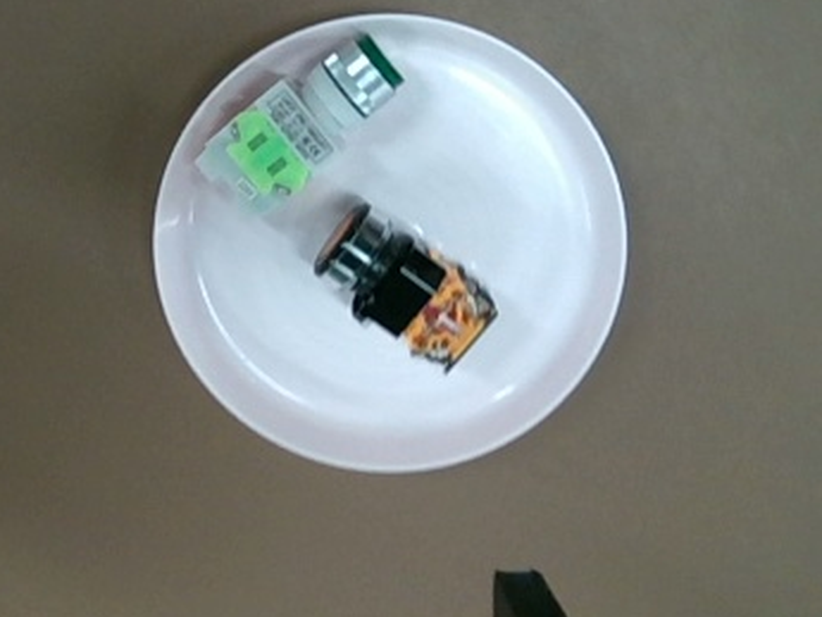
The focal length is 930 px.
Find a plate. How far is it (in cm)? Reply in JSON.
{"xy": [527, 370], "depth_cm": 37.9}
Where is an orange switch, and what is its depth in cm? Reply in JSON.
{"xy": [411, 289], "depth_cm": 35.3}
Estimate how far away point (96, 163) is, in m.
0.387
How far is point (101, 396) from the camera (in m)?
0.412
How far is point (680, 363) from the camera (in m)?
0.375
